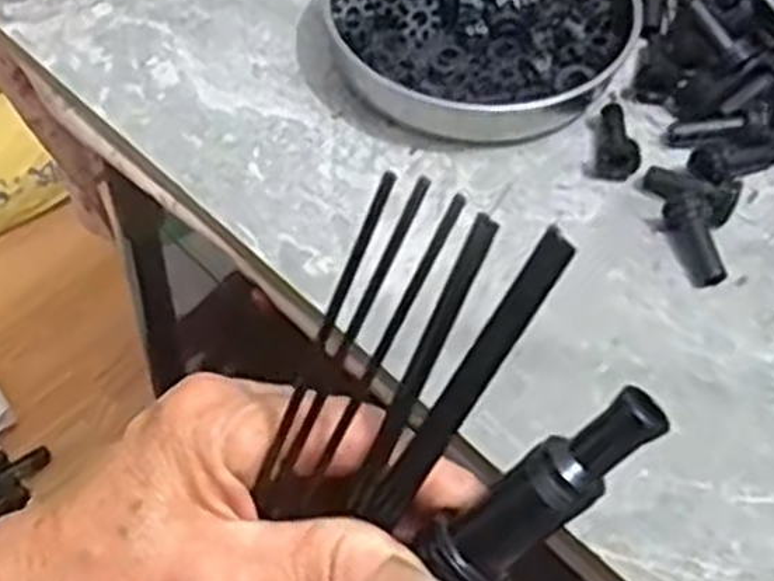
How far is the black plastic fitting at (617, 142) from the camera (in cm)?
44.2
